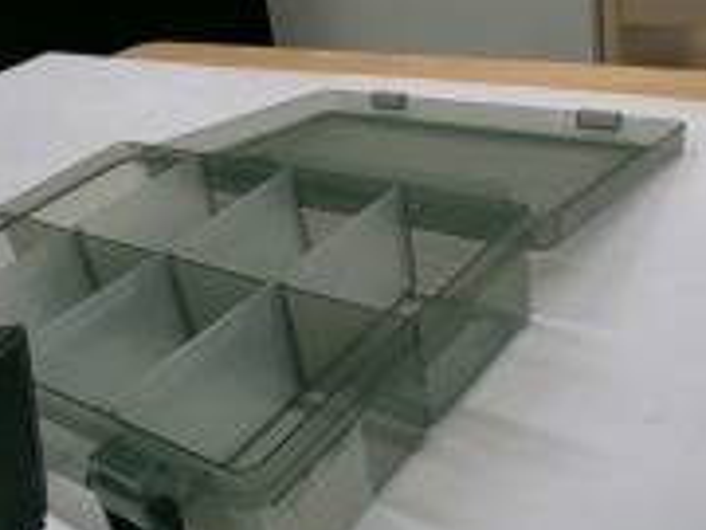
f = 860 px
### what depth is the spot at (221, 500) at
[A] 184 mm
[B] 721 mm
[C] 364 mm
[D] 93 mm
A

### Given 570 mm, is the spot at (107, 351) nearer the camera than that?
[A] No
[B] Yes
B

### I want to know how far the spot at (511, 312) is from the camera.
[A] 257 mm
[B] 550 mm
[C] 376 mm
A

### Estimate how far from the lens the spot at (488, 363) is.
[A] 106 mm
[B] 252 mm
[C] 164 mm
B

